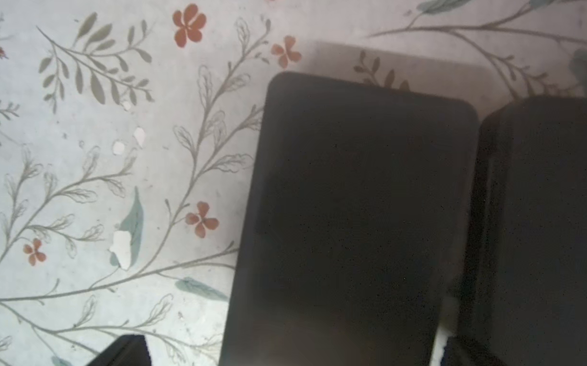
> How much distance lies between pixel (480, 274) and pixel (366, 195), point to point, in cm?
4.5
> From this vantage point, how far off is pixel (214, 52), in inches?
5.4
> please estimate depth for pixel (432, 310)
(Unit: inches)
4.0
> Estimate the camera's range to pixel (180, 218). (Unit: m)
0.142
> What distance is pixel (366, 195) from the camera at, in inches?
4.0
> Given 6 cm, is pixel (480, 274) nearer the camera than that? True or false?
False.
